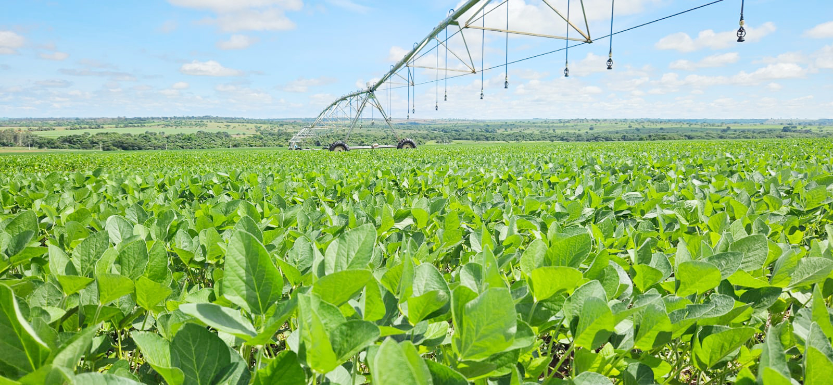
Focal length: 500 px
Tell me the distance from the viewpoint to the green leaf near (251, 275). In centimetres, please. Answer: approximately 57.3 cm
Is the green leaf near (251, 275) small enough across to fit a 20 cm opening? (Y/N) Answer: Y
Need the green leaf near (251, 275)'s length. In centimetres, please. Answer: approximately 10.0 cm
